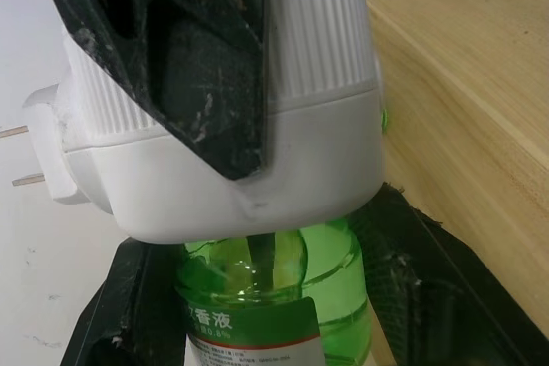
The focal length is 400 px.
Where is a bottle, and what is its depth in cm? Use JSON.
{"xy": [276, 313], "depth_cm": 7.0}
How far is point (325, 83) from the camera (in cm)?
5.8
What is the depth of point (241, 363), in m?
0.073
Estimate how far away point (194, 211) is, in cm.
6.0
